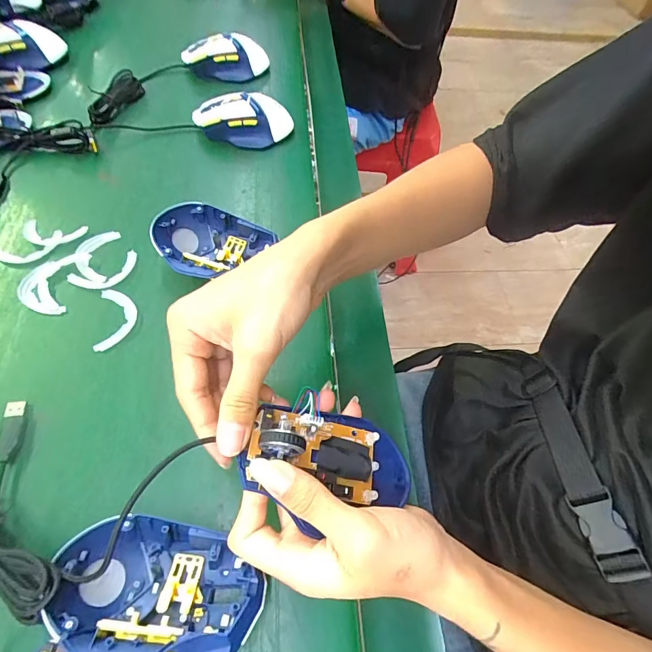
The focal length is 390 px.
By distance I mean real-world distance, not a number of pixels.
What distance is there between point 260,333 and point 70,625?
0.18m

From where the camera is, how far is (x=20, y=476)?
0.29 m

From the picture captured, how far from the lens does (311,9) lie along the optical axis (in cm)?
68.3

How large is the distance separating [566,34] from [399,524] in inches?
112.60

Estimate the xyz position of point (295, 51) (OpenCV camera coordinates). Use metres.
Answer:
(-0.058, -0.520, 0.751)

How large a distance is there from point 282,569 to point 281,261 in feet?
0.55

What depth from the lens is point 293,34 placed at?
2.402 feet

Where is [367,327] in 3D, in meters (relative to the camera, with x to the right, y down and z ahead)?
(0.038, 0.001, 0.366)

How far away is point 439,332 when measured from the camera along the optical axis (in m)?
1.24

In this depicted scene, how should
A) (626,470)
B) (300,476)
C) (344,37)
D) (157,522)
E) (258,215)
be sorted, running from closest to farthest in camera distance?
(300,476) < (157,522) < (626,470) < (258,215) < (344,37)

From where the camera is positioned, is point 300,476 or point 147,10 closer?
point 300,476

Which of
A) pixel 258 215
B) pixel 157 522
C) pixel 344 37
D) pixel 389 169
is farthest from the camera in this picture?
pixel 389 169

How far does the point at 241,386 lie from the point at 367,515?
9.5 cm

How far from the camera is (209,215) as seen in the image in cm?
38.5

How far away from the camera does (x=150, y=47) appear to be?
2.344ft

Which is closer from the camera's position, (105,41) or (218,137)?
(218,137)

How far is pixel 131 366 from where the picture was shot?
0.34 meters

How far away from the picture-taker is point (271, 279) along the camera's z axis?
0.23 meters

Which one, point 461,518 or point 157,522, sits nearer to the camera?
point 157,522

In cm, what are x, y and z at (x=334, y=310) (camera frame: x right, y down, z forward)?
(0.7, -1.4, 35.3)

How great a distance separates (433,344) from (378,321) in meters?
0.89

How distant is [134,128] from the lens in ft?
1.58

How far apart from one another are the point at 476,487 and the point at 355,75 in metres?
0.86
